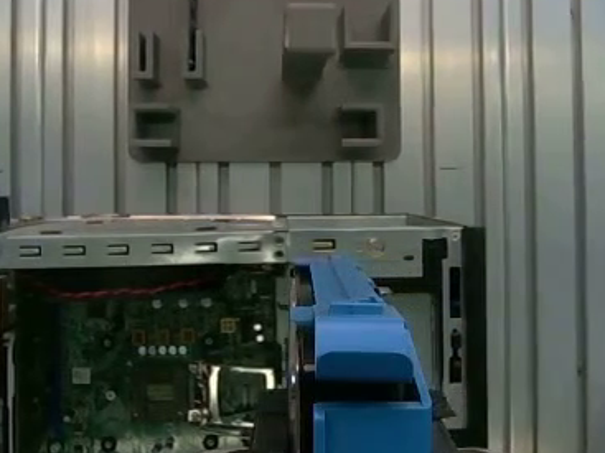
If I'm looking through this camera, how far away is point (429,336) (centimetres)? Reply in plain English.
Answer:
35.4 centimetres or so.
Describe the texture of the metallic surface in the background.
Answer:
Vertical ridges and grooves
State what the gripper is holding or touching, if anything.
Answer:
It seems to be holding a blue plastic part with a dark, thin object along its left side.
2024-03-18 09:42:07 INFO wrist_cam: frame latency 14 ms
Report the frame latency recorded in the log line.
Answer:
The frame latency is 14 ms.
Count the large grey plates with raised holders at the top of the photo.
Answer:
There is one large grey plate.
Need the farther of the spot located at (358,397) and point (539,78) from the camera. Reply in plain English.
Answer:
Point (539,78) is farther.
